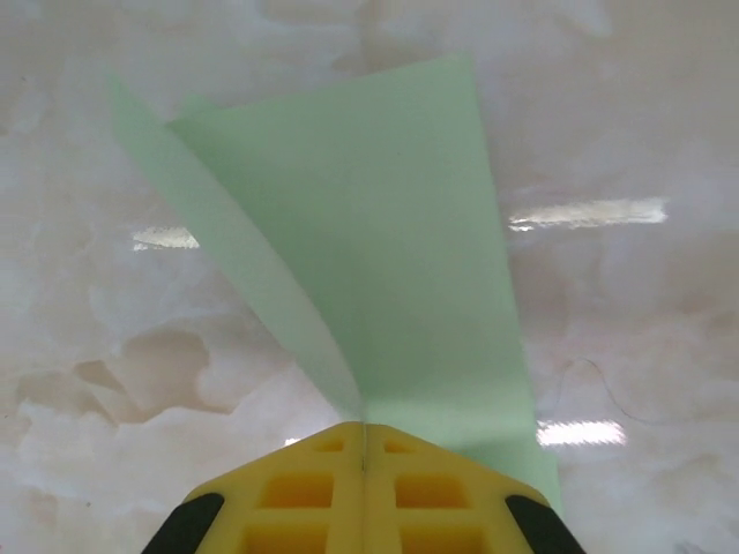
Query: distance from camera to the paper plane at pixel [380, 255] (millimetres)?
Result: Roughly 117 millimetres.
Query: Estimate the distance from the camera to the spot at pixel [291, 91]. Answer in millimetres.
Result: It's 110 millimetres away.
Query: Where along the depth axis is the spot at pixel [433, 360], counting from the camera (millimetres)?
Result: About 121 millimetres.
